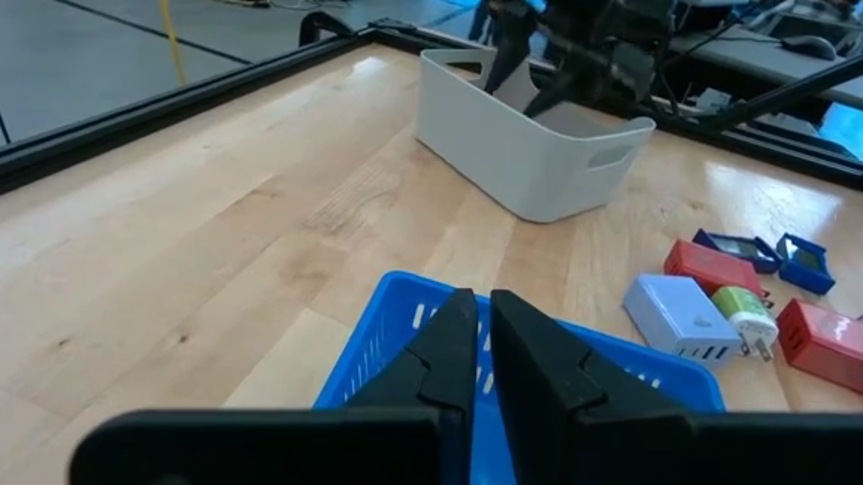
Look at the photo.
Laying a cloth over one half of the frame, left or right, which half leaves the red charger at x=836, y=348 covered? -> right
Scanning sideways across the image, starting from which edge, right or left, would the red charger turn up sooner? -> right
